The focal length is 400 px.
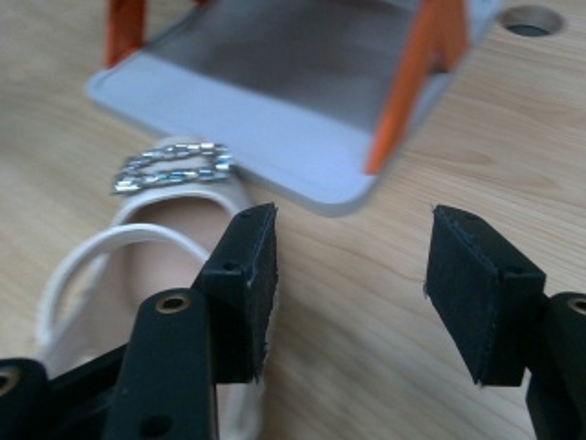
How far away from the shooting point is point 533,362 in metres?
0.070

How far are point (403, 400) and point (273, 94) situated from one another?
20.9cm

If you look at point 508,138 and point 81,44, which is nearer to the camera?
point 508,138

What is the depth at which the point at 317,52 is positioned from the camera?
0.303 m

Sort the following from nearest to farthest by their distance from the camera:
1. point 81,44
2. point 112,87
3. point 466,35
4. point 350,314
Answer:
point 350,314 → point 466,35 → point 112,87 → point 81,44

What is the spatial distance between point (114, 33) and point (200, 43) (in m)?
0.065

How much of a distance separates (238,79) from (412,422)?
9.73 inches

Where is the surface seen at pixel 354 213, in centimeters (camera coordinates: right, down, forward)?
(3.5, -0.4, 22.3)

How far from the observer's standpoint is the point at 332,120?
0.255 m

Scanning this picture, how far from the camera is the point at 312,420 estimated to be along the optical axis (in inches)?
6.51

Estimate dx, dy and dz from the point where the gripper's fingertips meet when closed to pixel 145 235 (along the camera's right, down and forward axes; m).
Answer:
(-0.073, 0.000, 0.048)

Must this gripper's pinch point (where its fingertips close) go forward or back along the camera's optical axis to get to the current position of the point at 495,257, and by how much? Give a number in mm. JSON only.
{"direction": "back", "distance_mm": 37}

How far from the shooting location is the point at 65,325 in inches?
5.94

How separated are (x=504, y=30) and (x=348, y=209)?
0.219 meters

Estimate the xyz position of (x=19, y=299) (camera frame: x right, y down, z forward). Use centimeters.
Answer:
(-14.6, 4.3, 22.0)

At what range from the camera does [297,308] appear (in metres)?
0.195

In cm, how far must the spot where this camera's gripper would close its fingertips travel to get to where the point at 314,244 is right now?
10.3

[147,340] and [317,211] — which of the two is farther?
[317,211]

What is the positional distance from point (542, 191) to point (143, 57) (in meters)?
0.308

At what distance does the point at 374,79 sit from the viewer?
0.274m

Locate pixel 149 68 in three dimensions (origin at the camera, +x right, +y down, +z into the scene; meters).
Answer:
(-0.113, -0.119, 0.319)

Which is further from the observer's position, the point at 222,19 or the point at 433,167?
the point at 222,19

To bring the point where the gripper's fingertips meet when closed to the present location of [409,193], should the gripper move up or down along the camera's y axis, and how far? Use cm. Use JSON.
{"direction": "up", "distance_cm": 2.2}

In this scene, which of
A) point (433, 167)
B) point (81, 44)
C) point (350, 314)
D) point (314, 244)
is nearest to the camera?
point (350, 314)

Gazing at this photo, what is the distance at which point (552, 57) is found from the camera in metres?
0.280

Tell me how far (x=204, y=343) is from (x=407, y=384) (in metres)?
0.134

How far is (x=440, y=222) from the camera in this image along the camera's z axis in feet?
0.314
